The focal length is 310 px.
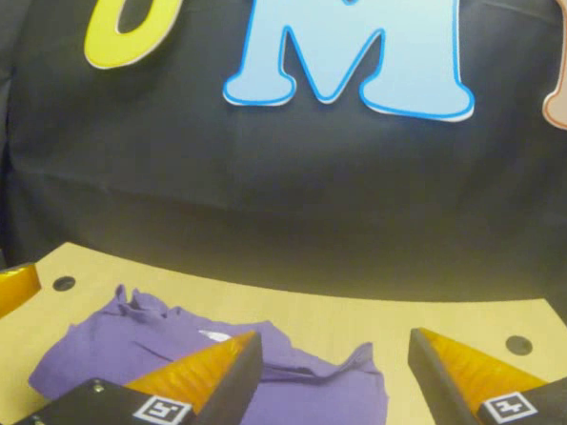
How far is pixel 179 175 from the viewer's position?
1.617ft

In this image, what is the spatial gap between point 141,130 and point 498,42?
582mm

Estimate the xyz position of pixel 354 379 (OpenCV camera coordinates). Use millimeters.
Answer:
(78, 234, 318)

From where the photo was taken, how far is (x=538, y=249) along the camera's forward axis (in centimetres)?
38.1

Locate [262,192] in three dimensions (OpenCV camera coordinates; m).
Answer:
(-0.032, -0.033, 0.456)

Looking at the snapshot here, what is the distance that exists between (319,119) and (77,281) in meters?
0.572

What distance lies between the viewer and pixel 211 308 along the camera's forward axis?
1.570 ft

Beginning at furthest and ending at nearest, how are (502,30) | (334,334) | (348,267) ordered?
(348,267) → (334,334) → (502,30)

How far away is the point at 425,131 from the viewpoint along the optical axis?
0.349 meters

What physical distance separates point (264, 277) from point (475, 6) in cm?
58.4

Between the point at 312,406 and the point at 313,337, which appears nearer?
the point at 312,406

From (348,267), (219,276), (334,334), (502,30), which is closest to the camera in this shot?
(502,30)

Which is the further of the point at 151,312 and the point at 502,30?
the point at 151,312

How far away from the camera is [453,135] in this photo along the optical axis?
1.119 feet

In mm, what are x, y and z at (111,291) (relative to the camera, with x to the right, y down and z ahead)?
(-331, 165, 497)

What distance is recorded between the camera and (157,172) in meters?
0.505

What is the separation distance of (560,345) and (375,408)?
349 mm

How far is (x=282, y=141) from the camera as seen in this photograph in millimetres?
416

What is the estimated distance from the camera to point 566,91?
26.1 centimetres

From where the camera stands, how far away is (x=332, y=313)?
46.5 centimetres

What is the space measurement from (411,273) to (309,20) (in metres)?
0.459

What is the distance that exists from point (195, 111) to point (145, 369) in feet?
1.412

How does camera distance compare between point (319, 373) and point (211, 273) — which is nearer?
point (319, 373)
